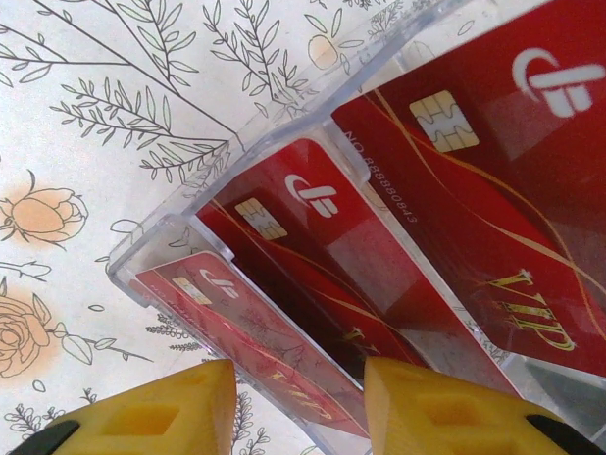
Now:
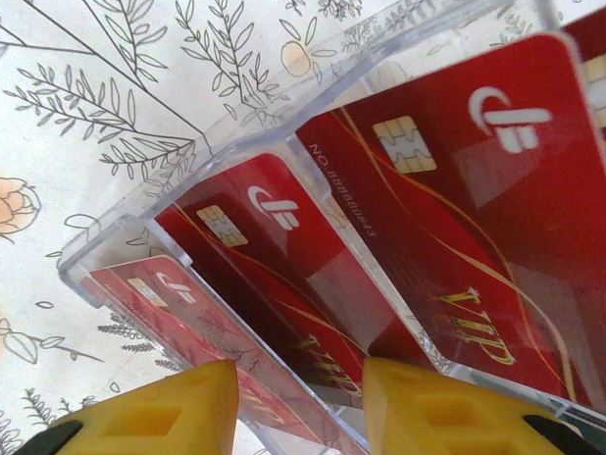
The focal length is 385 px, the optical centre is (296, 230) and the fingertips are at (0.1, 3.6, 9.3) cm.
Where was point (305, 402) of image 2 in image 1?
[352, 397]
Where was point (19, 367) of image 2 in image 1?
[76, 368]
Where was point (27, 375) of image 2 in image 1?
[84, 375]
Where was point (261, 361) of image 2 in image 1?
[304, 358]
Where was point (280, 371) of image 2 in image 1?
[327, 366]
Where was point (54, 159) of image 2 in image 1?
[98, 168]
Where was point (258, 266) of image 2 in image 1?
[298, 258]
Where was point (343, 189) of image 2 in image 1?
[381, 175]
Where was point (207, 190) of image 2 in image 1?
[244, 184]
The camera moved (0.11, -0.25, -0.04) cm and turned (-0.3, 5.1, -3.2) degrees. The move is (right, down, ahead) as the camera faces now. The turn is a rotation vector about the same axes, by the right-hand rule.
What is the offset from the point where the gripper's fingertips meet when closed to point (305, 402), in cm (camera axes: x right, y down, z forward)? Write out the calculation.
In image 1: (352, 397)
Lens distortion: small
Without the rotation = (352, 397) rotated by (0.3, -5.1, 3.2) degrees = (308, 395)
Disparity in y = 395 - 402 = -7 px, too small to triangulate
Estimated depth ~ 10.3 cm
Right of the camera = (x - centre x) * depth / focal length = (305 - 296) * 10.3 / 385 = 0.2 cm
Down from the camera = (y - centre y) * depth / focal length = (402 - 230) * 10.3 / 385 = 4.6 cm
From the fingertips = (right, down, depth) - fingertips = (0.2, 4.6, 10.3) - (0.1, 3.6, 9.3) = (0.1, 1.0, 1.0) cm
Between the fingers? maybe
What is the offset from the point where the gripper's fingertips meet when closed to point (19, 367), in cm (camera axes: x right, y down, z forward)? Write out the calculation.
In image 1: (76, 368)
Lens distortion: small
Without the rotation = (76, 368) rotated by (0.3, -5.1, 3.2) degrees = (21, 360)
Disparity in y = 360 - 367 = -7 px, too small to triangulate
Estimated depth ~ 11.5 cm
Right of the camera ~ -8.4 cm
Down from the camera ~ 4.2 cm
From the fingertips = (right, down, depth) - fingertips = (-8.4, 4.2, 11.5) - (0.1, 3.6, 9.3) = (-8.5, 0.6, 2.2) cm
Between the fingers? no
